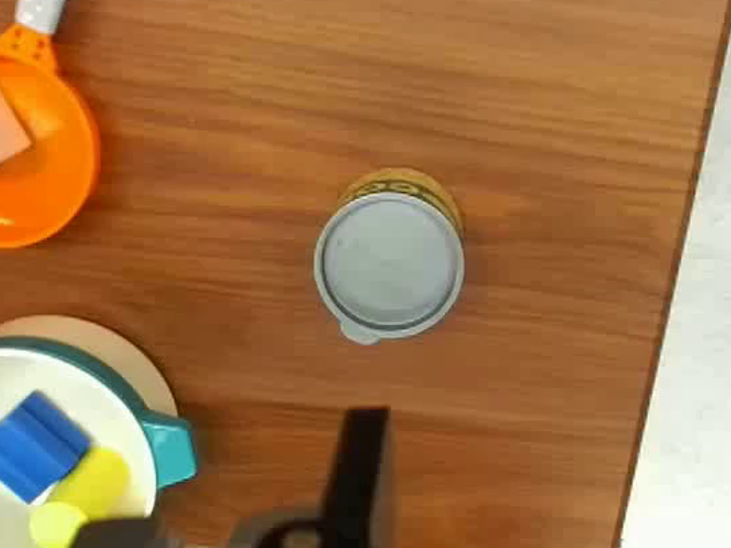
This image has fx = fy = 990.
how far away is point <556, 121> from point <188, 464>
A) 37.0 centimetres
B) 23.6 centimetres
=> B)
Please compute the straight-line distance between point <614, 480> and point <128, 474>.
A) 50.2 centimetres
B) 25.5 centimetres
=> B)
Could you estimate how far point <188, 464> is from the camera?
A) 47.0 centimetres
B) 77.3 centimetres
=> A)
Point <32, 51> further away than point <204, 531>?
A) Yes
B) No
=> B)
distance from camera to point <452, 157>?
A) 47.3 centimetres
B) 97.2 centimetres
=> A)
What's the distance to point <614, 480> from the camera position?
A) 51.5 centimetres
B) 24.2 centimetres
=> A)
Depth of point <128, 474> from the viewer?
A) 52.3 centimetres
B) 24.7 centimetres
C) 110.7 centimetres
=> A)
Depth estimate for point <556, 121>, please.
A) 149.6 centimetres
B) 83.1 centimetres
C) 46.2 centimetres
=> C)
